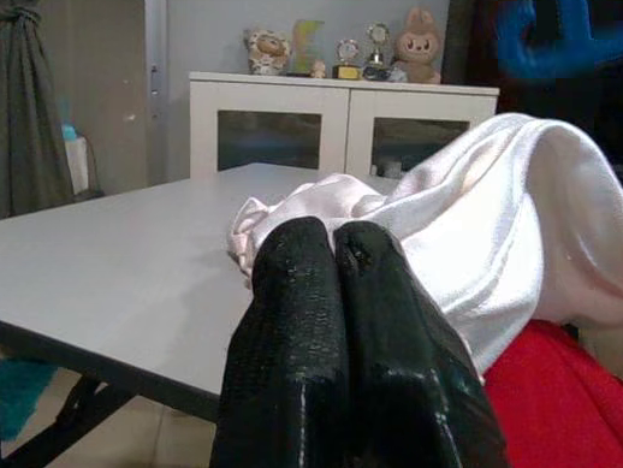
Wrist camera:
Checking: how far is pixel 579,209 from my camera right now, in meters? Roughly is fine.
0.18 meters

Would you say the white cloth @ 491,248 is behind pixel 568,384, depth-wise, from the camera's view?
No

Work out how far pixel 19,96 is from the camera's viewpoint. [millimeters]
1182 millimeters

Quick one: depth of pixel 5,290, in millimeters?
330 millimeters

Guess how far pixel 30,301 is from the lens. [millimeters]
315 millimeters

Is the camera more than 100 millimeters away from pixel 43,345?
Yes

